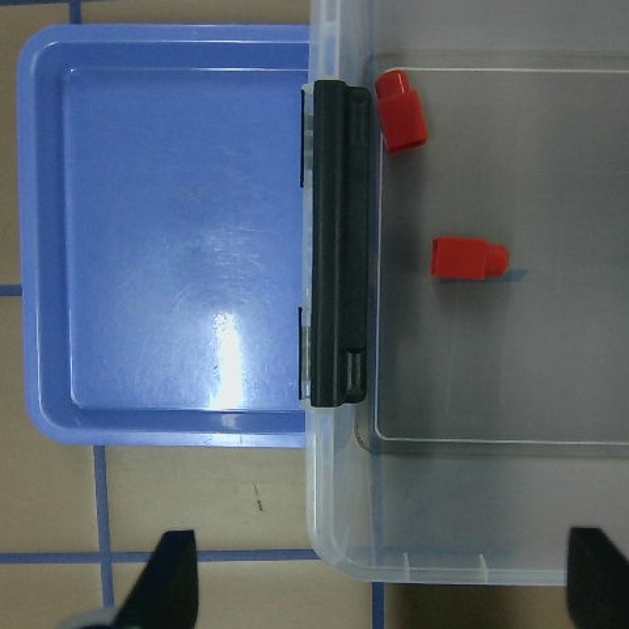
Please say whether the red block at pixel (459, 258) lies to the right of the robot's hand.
Yes
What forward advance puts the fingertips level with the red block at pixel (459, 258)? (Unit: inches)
12.4 in
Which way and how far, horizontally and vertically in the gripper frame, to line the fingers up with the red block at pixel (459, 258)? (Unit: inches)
Right: 3.1 in / up: 2.7 in
